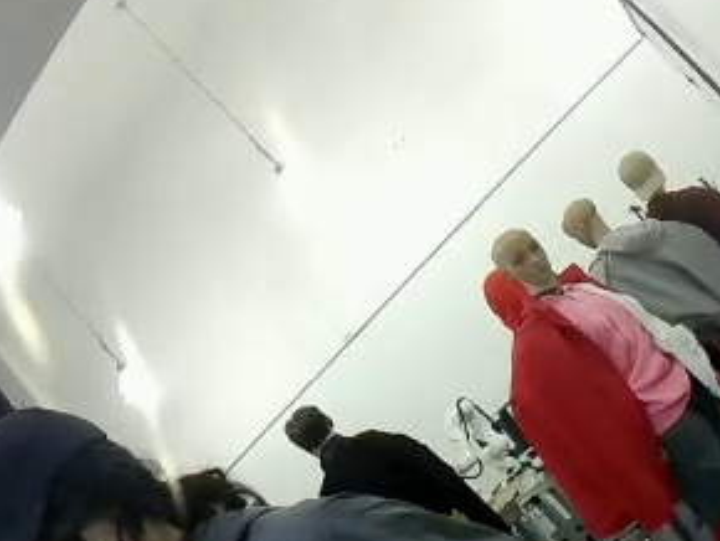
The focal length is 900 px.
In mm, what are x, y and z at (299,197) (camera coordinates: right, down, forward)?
(-384, -465, 5619)

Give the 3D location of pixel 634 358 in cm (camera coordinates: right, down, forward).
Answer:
(79.6, 24.5, 250.7)

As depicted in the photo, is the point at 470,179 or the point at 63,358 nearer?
the point at 470,179

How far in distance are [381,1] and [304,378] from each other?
252.4 centimetres

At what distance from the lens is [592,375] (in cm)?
246.7

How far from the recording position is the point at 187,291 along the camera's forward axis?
242.83 inches

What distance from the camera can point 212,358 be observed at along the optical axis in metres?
6.247

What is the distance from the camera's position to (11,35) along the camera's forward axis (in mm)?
2044

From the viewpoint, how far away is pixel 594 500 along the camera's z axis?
2414 millimetres

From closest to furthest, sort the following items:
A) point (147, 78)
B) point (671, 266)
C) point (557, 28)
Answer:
point (671, 266)
point (557, 28)
point (147, 78)

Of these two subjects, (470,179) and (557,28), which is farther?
(470,179)

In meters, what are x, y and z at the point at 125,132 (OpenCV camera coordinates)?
(-1.610, -0.973, 5.989)

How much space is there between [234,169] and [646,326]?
3674mm

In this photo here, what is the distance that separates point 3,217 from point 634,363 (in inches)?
218.33

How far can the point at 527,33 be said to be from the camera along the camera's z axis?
475.4 cm

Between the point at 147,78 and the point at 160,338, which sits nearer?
the point at 147,78

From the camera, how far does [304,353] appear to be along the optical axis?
593.4cm

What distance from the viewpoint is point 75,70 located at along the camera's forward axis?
6.011m

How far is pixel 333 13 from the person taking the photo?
516.5cm

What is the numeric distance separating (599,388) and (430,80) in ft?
9.776

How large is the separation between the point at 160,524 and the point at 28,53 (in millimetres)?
1603

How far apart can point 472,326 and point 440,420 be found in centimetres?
68.3

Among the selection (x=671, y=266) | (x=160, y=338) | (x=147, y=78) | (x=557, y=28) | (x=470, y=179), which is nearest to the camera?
(x=671, y=266)
